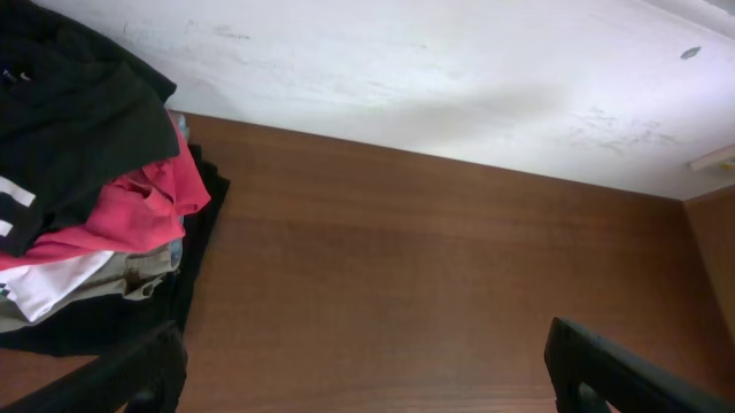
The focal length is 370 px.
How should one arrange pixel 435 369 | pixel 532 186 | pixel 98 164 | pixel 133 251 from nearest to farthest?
pixel 98 164 → pixel 133 251 → pixel 435 369 → pixel 532 186

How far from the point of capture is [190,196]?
16.45 inches

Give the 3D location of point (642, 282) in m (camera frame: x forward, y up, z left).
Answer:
(0.769, -0.157, -0.571)

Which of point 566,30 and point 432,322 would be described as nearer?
point 566,30

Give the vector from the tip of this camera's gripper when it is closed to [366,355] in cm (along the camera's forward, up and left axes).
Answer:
(41.9, -17.0, 0.2)

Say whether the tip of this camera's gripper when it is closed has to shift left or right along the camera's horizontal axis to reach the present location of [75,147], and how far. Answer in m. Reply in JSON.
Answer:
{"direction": "left", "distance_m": 0.269}

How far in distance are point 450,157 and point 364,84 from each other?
264 mm

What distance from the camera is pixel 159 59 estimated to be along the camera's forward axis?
0.444m

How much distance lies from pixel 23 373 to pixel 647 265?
1042mm

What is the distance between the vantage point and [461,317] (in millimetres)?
588

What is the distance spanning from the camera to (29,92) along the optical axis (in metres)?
0.337

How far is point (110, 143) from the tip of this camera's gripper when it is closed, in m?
0.370

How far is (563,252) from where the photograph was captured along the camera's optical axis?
0.717 metres

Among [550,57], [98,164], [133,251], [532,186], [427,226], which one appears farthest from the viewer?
[532,186]

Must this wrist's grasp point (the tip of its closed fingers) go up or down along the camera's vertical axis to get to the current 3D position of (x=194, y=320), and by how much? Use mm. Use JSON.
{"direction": "down", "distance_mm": 105}

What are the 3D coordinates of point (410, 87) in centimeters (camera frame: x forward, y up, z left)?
(50.5, 16.3, -5.7)

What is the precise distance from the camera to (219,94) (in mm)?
509

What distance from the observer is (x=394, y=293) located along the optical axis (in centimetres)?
56.2

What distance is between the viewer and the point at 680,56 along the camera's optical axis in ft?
1.516

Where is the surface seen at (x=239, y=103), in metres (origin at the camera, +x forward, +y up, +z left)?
(0.529, 0.148, 0.184)

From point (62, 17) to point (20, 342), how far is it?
0.329 meters

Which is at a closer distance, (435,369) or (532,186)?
(435,369)

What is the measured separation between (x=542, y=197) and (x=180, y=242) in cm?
65.6

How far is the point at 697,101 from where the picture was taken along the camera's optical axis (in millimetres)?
550

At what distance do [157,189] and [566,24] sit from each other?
1.556 feet

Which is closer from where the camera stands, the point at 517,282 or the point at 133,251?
the point at 133,251

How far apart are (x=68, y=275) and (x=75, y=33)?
0.779ft
